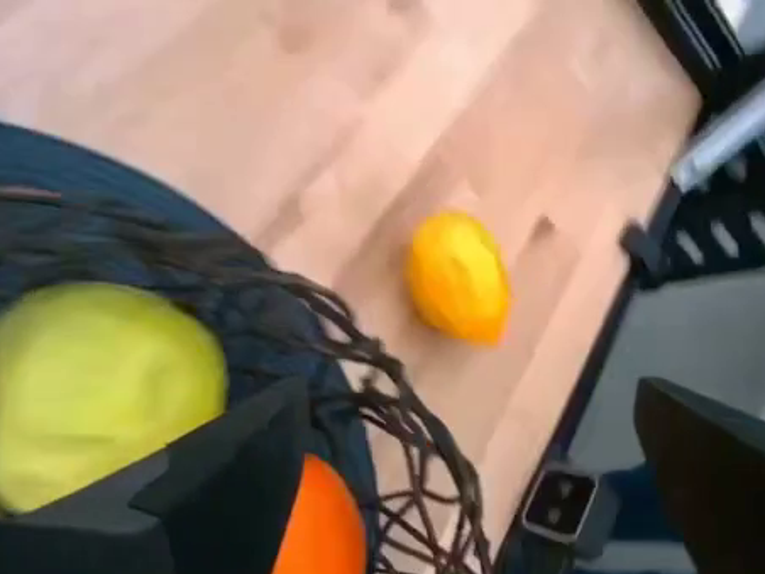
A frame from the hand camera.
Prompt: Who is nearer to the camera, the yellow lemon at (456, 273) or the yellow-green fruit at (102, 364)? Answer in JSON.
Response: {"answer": "yellow-green fruit"}

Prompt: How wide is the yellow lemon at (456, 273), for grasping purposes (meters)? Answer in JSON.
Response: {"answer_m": 0.055}

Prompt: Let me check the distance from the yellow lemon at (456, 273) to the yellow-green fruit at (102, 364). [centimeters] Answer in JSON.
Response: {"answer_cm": 18.0}

